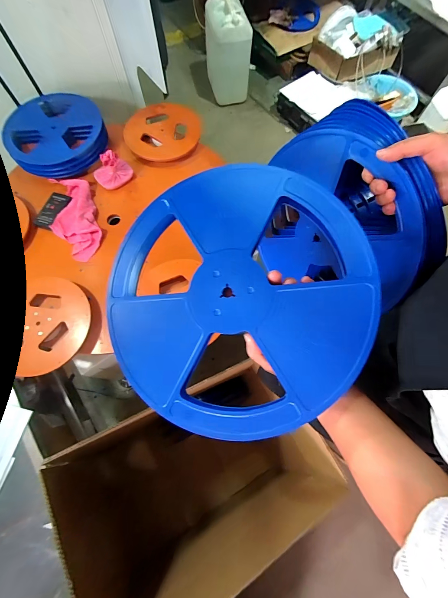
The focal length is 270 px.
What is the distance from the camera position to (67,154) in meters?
0.840

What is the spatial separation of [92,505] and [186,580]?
15.96 inches

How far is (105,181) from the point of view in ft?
2.881

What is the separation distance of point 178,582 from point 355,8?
241.4 centimetres

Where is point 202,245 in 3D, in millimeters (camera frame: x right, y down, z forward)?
(-27, -68, 343)

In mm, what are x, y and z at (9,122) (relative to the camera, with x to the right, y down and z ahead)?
(-698, -574, 878)

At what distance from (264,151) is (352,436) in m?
1.582

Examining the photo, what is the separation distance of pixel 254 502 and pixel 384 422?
678 mm

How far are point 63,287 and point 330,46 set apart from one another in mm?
1811

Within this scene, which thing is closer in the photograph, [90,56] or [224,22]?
[90,56]

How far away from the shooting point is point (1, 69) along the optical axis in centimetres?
86.0

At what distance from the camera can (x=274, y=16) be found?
1.542 m

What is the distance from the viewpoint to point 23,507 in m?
0.655

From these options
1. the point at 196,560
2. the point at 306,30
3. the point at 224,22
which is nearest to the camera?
the point at 196,560

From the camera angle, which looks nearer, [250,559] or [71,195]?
[250,559]

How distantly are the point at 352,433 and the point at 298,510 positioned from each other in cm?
48.9

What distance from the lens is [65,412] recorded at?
105.9cm

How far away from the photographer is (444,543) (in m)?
0.186

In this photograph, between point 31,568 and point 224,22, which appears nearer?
point 31,568

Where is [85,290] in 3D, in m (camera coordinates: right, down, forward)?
(-0.403, -0.023, 0.783)

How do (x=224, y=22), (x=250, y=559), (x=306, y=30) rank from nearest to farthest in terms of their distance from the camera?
1. (x=250, y=559)
2. (x=224, y=22)
3. (x=306, y=30)

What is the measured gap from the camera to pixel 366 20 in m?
1.412

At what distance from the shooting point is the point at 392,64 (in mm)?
1475
